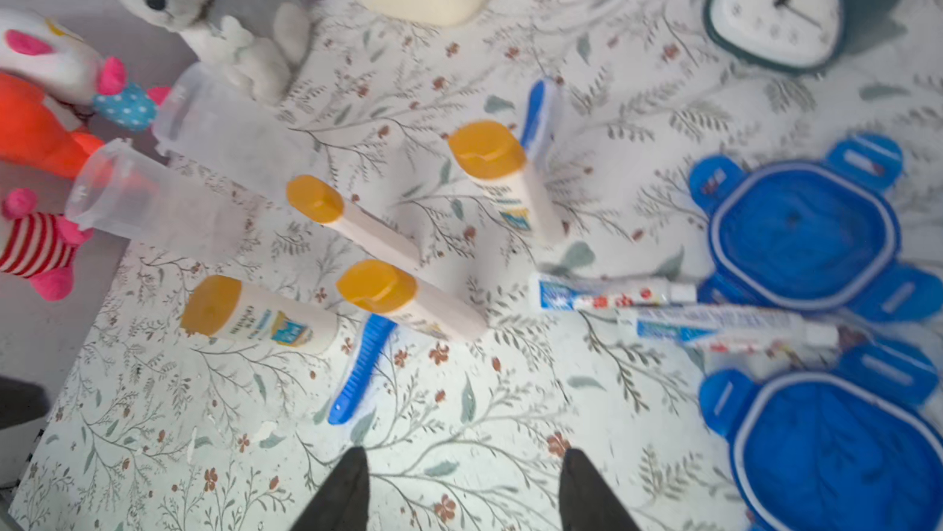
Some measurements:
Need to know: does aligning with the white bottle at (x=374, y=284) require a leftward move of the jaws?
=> Yes.
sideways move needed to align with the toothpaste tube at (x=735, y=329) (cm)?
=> 14.8 cm to the right.
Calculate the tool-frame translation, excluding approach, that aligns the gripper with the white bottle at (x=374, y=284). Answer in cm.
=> 4.8 cm to the left / 2.4 cm down.
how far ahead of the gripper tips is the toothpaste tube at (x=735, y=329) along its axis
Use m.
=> Around 0.117 m.
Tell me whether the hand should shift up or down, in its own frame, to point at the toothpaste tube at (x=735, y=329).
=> Down.
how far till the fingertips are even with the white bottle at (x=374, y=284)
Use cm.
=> Around 11.6 cm.
